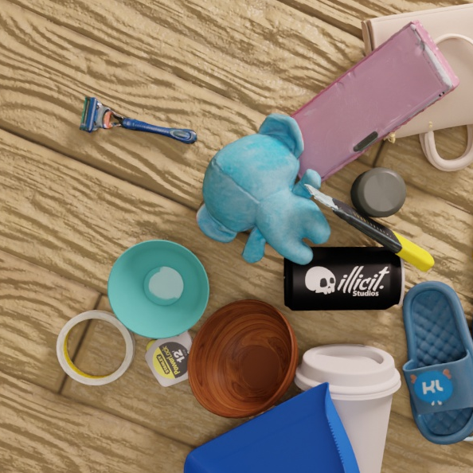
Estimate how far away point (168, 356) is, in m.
0.929
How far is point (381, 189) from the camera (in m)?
0.867
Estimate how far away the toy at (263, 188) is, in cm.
88.8
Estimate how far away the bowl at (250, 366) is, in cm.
91.2
